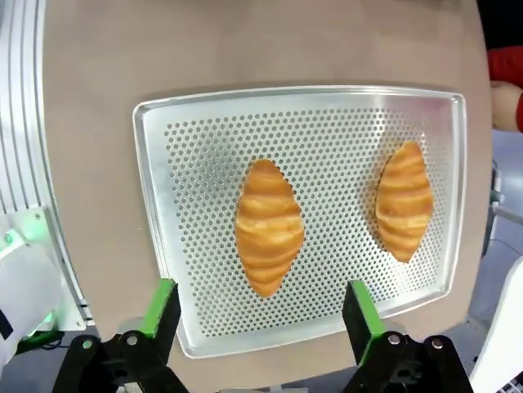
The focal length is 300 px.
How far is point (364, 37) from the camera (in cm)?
28.9
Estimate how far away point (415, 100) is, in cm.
31.6
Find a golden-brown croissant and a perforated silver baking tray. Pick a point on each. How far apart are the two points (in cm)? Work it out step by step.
Golden-brown croissant: at (269, 227), depth ≈ 27.4 cm
Perforated silver baking tray: at (205, 147), depth ≈ 29.1 cm
Difference in the image plane ≈ 10.0 cm
Depth difference = 29.1 − 27.4 = 1.7 cm
Distance = √(difference in the image plane² + depth difference²) = √(10.0² + 1.7²) = 10.1 cm
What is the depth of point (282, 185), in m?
0.282
